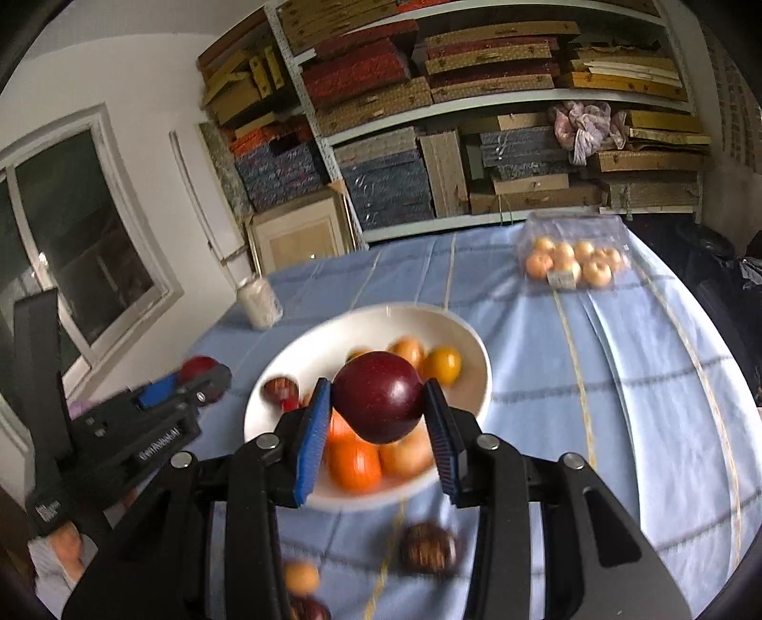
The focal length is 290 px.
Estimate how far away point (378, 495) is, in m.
0.18
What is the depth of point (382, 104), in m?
1.01
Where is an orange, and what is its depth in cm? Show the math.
Location: (443, 365)
Endpoints: (425, 359), (460, 371)
Size in the image = √((460 - 425)² + (371 - 359)²) = 37 px
Physical size ≈ 3.6 cm
Depth = focal length · physical size / size in the image = 290 · 3.6 / 37 = 28.2 cm
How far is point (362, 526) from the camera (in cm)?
19.1
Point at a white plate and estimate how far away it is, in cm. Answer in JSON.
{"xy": [318, 352], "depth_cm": 37.1}
